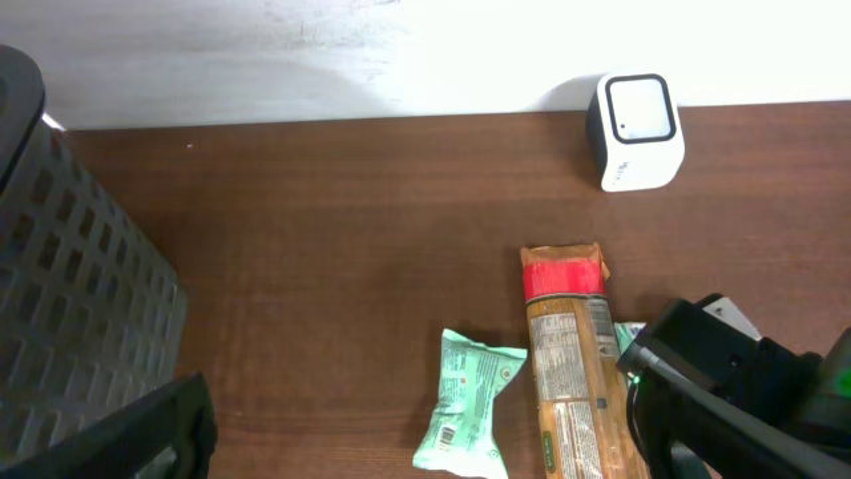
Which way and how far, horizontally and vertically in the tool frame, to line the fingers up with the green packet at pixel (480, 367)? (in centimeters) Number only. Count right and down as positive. (5.0, 21.7)
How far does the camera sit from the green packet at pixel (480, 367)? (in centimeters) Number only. 41.0
